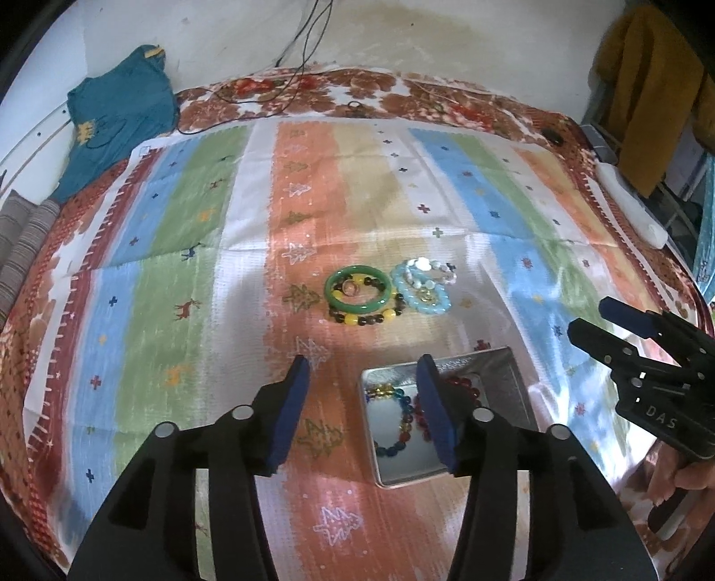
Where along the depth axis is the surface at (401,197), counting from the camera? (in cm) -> 40.9
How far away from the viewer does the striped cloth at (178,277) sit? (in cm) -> 28.3
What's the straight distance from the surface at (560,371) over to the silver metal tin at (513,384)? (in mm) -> 134
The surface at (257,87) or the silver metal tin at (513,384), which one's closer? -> silver metal tin at (513,384)
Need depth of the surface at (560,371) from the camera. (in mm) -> 273
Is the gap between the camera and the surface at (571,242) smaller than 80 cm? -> Yes.
